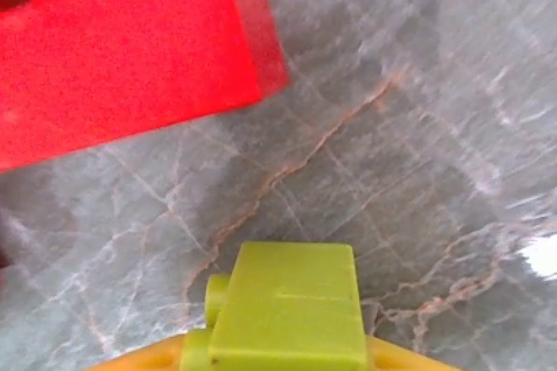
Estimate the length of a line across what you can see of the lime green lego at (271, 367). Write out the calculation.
Real size ≈ 2.4 cm
Edge pixels: (180, 367), (366, 367)
Apparent size = 366 - 180 = 186 px
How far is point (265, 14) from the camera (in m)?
0.083
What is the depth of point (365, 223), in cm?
9.9
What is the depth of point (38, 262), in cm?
11.0
